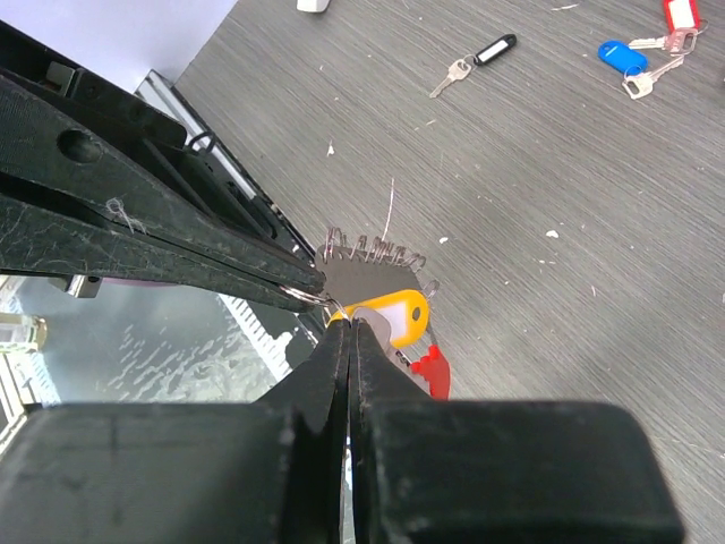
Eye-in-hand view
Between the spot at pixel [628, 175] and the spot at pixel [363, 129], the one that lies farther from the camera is the spot at pixel [363, 129].
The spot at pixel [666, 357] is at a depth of 0.371 meters.
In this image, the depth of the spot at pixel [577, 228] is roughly 0.417 meters.
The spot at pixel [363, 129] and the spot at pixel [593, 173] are 0.260 meters apart.
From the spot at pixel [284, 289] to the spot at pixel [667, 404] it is 0.371 meters.
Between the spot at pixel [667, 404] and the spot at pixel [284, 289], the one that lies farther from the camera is the spot at pixel [667, 404].
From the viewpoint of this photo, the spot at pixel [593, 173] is 0.418 meters away.
